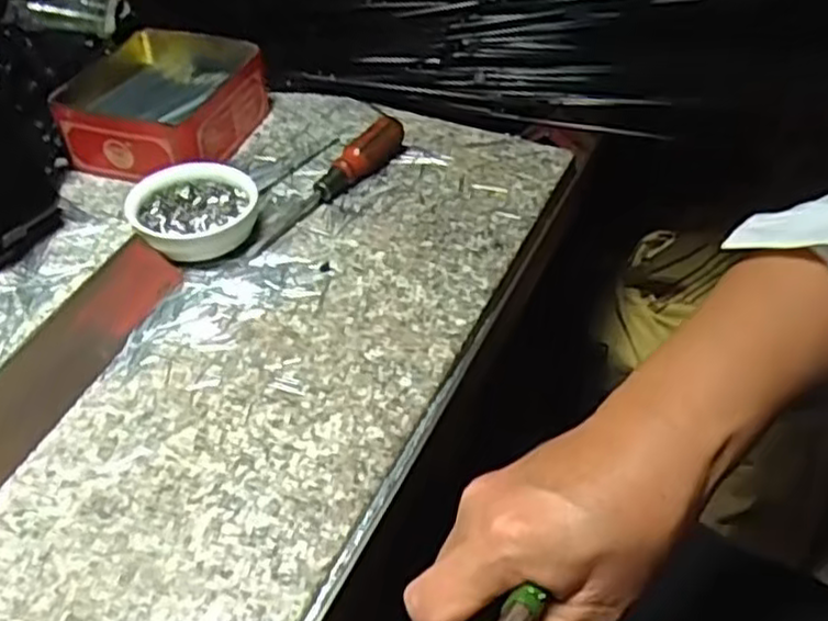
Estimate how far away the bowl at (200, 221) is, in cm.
45.1
